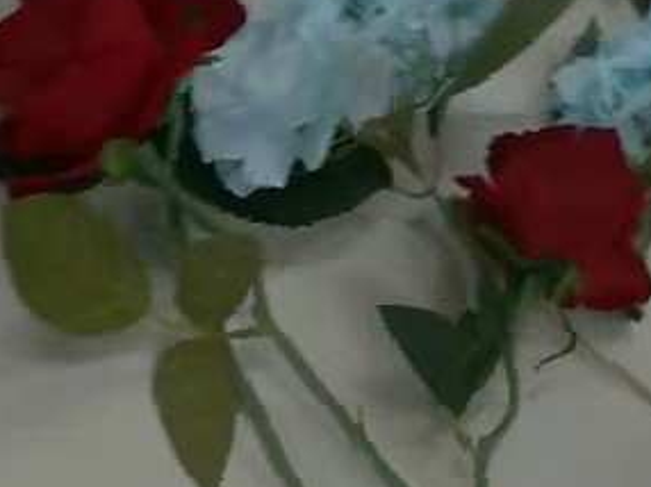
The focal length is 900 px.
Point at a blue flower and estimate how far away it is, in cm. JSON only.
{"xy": [342, 28], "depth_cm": 33.9}
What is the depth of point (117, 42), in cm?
28.2
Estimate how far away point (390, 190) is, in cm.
42.1
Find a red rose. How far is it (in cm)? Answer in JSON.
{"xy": [581, 196], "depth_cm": 36.9}
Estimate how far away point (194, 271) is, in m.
0.30
